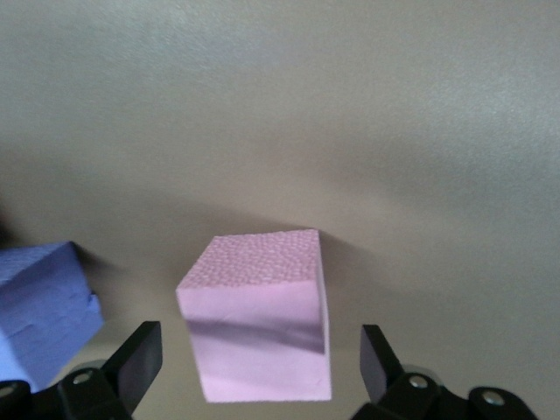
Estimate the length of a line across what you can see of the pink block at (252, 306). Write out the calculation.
True span ≈ 8.3 cm
Endpoints: (246, 234), (260, 401)
Span in pixels = √((260 - 246)² + (401 - 234)²) = 168 px
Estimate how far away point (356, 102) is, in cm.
16.6
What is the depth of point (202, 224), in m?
0.197
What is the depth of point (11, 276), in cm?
17.3
